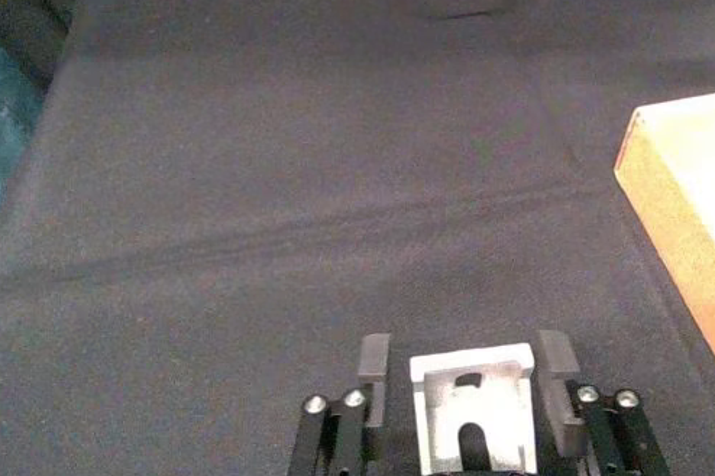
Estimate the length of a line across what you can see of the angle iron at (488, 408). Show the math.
True size: about 3.5 cm
Edges: (415, 410), (532, 408)
Apparent size = sqrt((532 - 415)^2 + (410 - 408)^2) = 117 px
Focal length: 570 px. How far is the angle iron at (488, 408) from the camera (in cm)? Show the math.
Distance from the camera = focal length * true size / apparent size = 570 * 3.5 / 117 = 17.1 cm
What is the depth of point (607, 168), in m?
0.261
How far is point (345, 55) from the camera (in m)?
0.311
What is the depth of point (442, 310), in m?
0.216
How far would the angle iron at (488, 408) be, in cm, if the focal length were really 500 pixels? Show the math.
Distance from the camera = focal length * true size / apparent size = 500 * 3.5 / 117 = 15.0 cm
